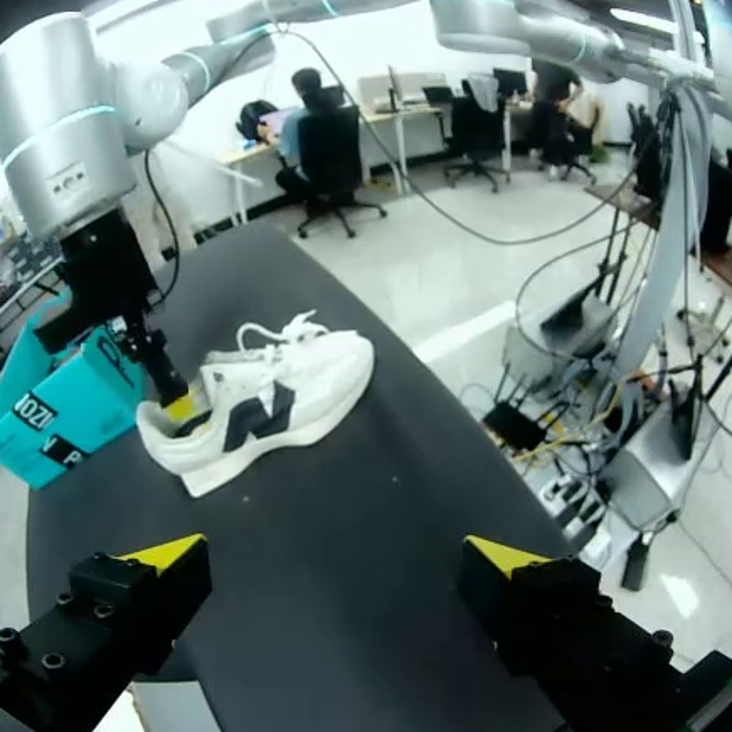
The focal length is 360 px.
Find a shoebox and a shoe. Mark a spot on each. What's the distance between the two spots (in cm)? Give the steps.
Shoebox: at (58, 406), depth ~ 39.8 cm
Shoe: at (278, 396), depth ~ 37.6 cm
Gap across the image ~ 34.1 cm
Depth gap = 39.8 - 37.6 = 2.2 cm
Straight-line distance = sqrt(gap across the image**2 + depth gap**2) = sqrt(34.1**2 + 2.2**2) = 34.2 cm
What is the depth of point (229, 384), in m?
0.34
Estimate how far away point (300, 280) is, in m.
0.64
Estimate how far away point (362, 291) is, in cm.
188.3
